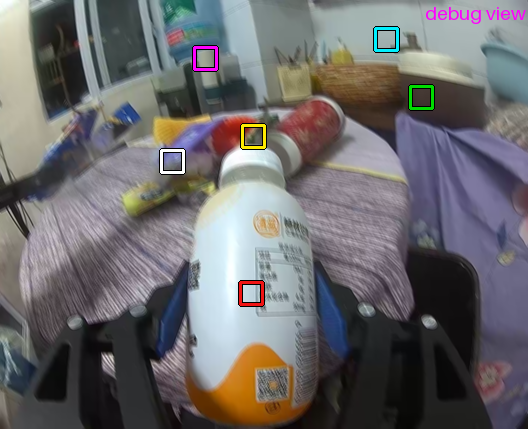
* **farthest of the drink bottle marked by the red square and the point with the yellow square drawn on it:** point with the yellow square drawn on it
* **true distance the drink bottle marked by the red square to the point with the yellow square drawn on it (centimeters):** 18.1
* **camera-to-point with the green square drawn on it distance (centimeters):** 41.2
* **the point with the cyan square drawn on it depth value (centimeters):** 68.5
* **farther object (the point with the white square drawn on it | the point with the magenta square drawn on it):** point with the magenta square drawn on it
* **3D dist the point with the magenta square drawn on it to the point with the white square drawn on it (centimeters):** 72.3
